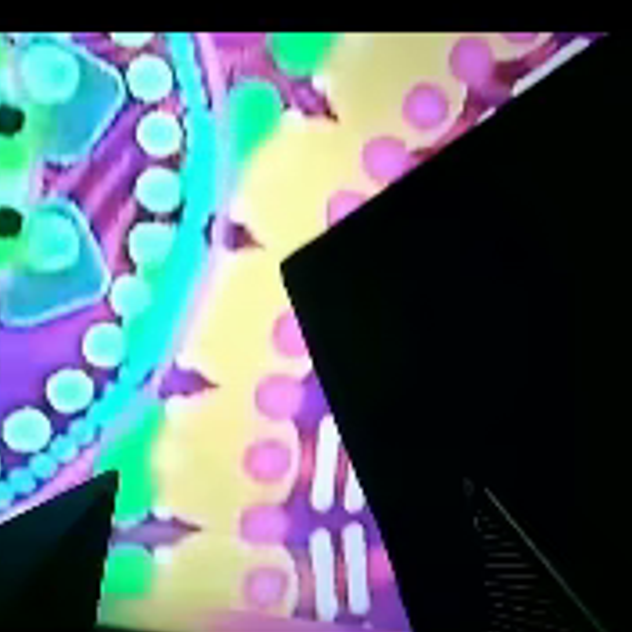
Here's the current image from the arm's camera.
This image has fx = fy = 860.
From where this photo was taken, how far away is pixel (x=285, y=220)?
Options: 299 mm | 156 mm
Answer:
299 mm
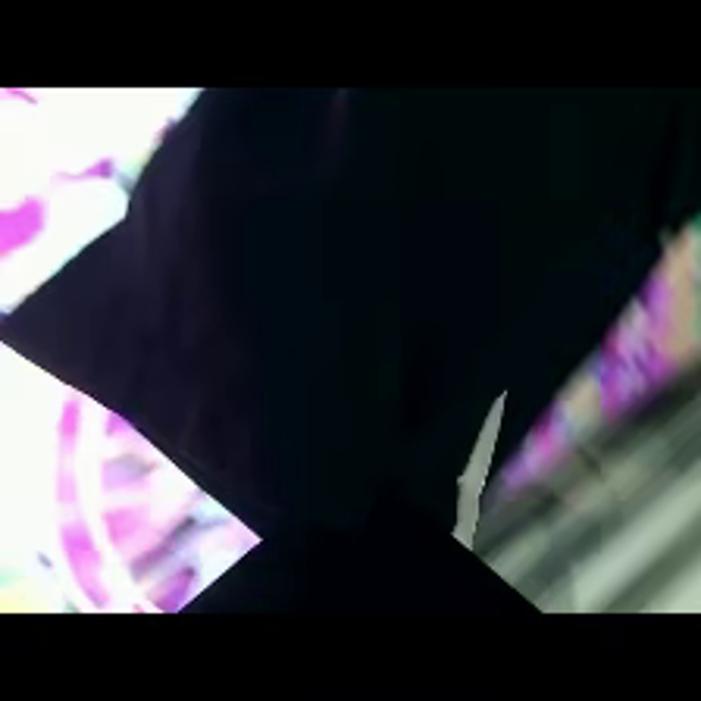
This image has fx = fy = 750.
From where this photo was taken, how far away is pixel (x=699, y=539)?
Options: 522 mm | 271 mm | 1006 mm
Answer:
522 mm
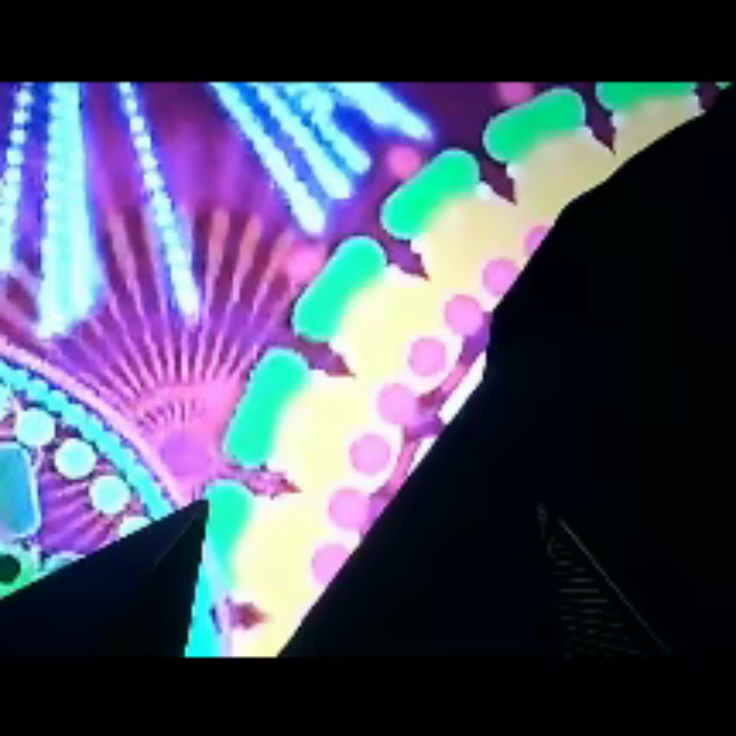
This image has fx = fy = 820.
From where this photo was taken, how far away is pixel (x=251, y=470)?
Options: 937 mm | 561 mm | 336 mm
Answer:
336 mm
